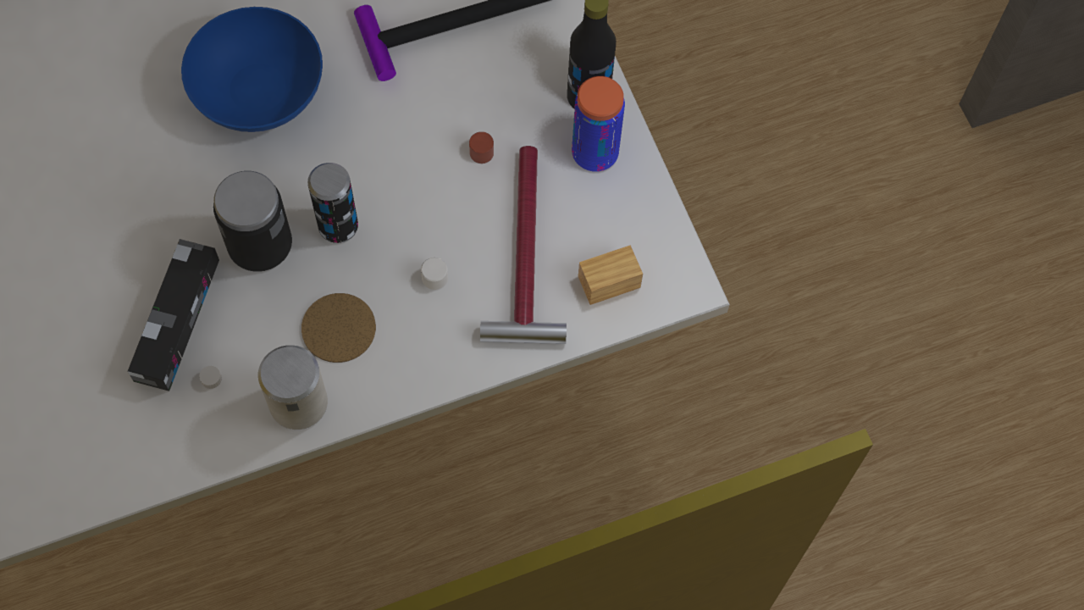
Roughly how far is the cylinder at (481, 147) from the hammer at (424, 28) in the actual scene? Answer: 0.7 ft
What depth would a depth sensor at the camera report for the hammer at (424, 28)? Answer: 7.7 ft
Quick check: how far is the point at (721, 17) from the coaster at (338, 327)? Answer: 5.0 ft
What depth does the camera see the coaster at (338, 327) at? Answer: 7.1 ft
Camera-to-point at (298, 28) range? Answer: 7.5 ft
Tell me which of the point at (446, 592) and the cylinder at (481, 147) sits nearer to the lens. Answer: the point at (446, 592)
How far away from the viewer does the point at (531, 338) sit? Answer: 7.1 ft
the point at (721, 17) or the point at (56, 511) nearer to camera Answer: the point at (56, 511)
